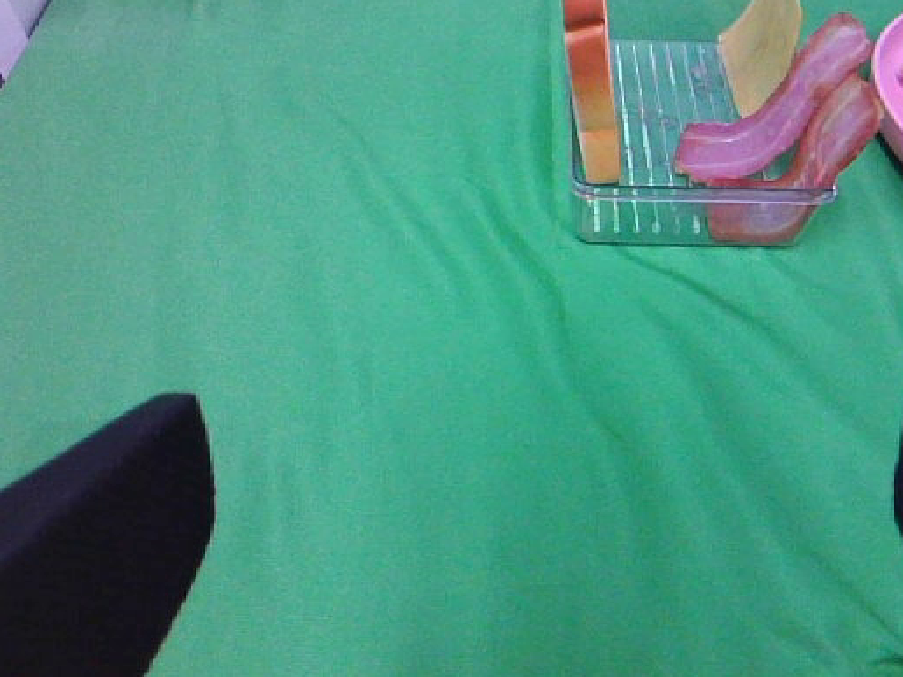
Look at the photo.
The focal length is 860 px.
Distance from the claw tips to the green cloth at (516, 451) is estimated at 273 millimeters.
